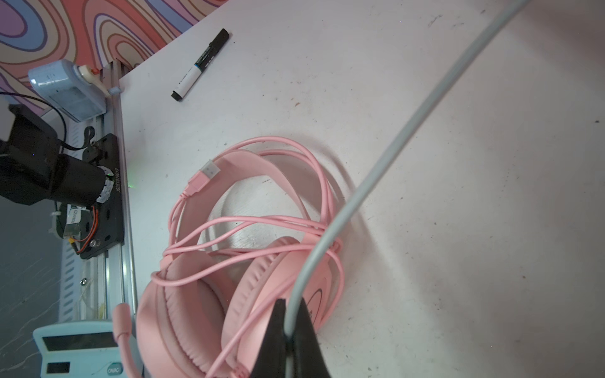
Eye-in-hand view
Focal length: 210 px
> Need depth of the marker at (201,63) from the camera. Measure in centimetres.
About 36.7cm.
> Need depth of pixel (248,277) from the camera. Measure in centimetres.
About 14.6cm.
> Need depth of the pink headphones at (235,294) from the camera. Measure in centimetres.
About 14.4cm.
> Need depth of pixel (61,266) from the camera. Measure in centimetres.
About 32.6cm.
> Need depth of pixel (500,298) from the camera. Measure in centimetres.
About 17.5cm.
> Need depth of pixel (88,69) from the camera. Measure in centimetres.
About 37.6cm.
